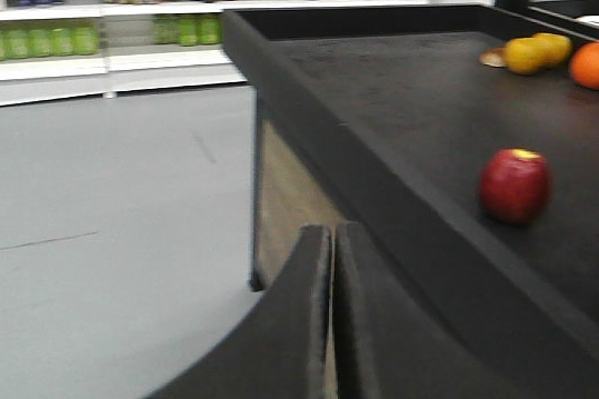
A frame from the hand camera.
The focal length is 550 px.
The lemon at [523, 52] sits 44.4 in from the camera.
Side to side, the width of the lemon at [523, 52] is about 3.1 in.
